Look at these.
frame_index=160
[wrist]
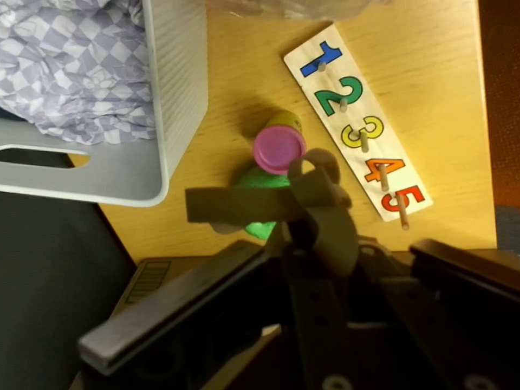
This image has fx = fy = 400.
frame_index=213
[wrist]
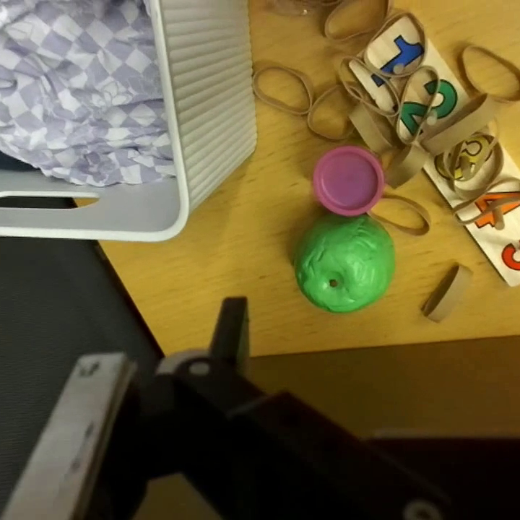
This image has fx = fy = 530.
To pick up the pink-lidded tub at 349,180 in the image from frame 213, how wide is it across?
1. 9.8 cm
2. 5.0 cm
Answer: 2. 5.0 cm
